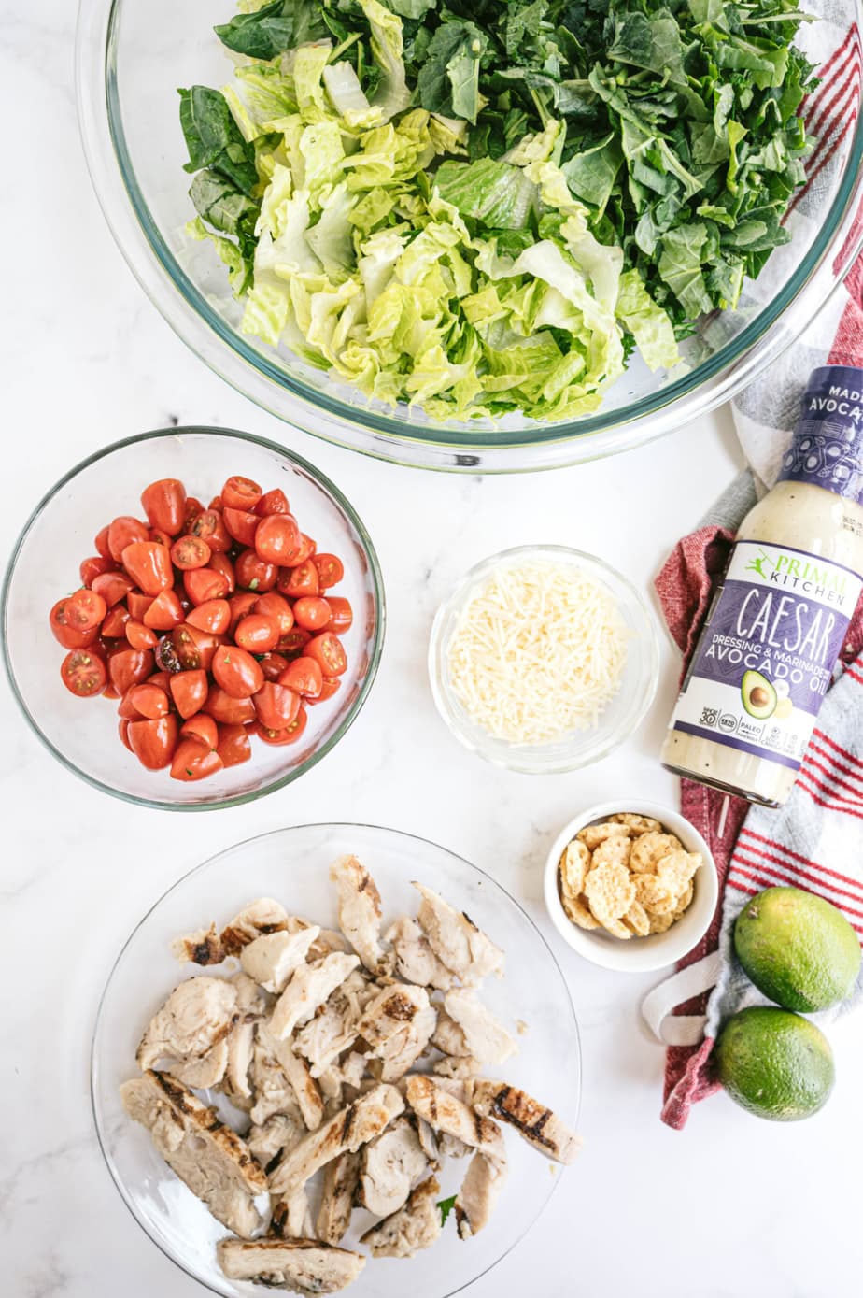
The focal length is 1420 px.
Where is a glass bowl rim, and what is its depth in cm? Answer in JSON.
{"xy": [459, 601], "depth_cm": 60.6}
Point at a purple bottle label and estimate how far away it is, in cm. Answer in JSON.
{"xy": [767, 650], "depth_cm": 57.5}
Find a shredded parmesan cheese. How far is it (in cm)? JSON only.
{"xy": [537, 651], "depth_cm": 59.9}
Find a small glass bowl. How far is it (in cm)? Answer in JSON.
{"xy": [573, 740], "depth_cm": 61.3}
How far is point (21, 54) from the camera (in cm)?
59.1
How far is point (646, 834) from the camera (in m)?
0.60
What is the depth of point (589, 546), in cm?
62.3
